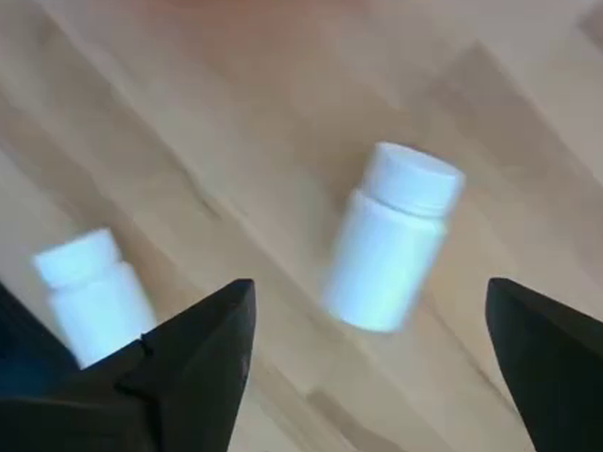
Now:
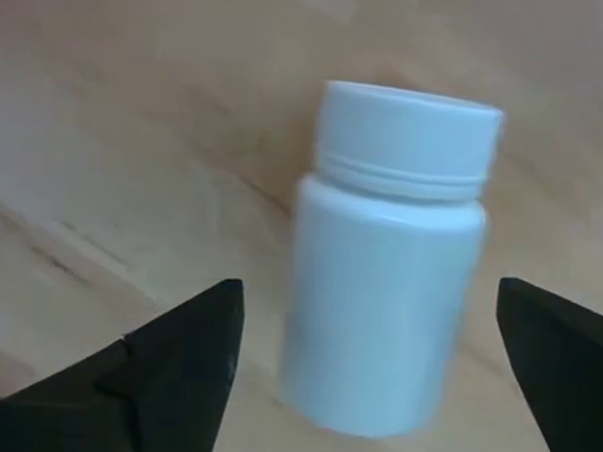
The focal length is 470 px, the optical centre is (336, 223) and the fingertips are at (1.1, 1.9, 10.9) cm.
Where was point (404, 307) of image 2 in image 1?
[393, 265]
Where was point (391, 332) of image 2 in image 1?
[385, 276]
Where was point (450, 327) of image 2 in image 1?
[416, 282]
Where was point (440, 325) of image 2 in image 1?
[410, 279]
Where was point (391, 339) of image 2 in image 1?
[384, 280]
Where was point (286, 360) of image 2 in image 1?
[328, 283]
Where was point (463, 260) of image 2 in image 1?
[427, 248]
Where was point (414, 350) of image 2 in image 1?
[395, 289]
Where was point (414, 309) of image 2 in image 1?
[398, 267]
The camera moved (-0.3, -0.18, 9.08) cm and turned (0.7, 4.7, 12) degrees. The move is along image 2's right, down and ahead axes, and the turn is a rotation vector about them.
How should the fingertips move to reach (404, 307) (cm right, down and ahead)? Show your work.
Same point in image 1: (393, 265)
Lens distortion: small
With the camera's turn undone = (393, 265) rotated by (-0.7, -4.7, -12) degrees = (363, 262)
Shift in y = 262 - 307 = -45 px
Pixels from centre = 262 - 223 = 39 px
Depth = (focal length * move down - pixels from centre * move ahead) / shift = (470 * (-0.18) - 39 * 9.08) / (-45) = (-84.6 - 354.12) / (-45) = -438.72 / (-45) = 9.7 cm
Right of the camera = (x - centre x) * depth / focal length = (404 - 336) * 9.7 / 470 = 1.4 cm
Down from the camera = (y - centre y) * depth / focal length = (307 - 223) * 9.7 / 470 = 1.7 cm
From the fingertips = (right, down, depth) - fingertips = (1.4, 1.7, 9.7) - (1.1, 1.9, 10.9) = (0.3, -0.2, -1.2) cm
Between the fingers? yes
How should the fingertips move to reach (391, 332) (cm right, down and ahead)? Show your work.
Same point in image 1: (385, 276)
Lens distortion: small
With the camera's turn undone = (385, 276) rotated by (-0.7, -4.7, -12) degrees = (357, 274)
Shift in y = 274 - 332 = -58 px
Pixels from centre = 274 - 223 = 51 px
Depth = (focal length * move down - pixels from centre * move ahead) / shift = (470 * (-0.18) - 51 * 9.08) / (-58) = (-84.6 - 463.08) / (-58) = -547.68 / (-58) = 9.4 cm
Right of the camera = (x - centre x) * depth / focal length = (391 - 336) * 9.4 / 470 = 1.1 cm
Down from the camera = (y - centre y) * depth / focal length = (332 - 223) * 9.4 / 470 = 2.2 cm
From the fingertips = (right, down, depth) - fingertips = (1.1, 2.2, 9.4) - (1.1, 1.9, 10.9) = (0.0, 0.3, -1.5) cm
Between the fingers? yes
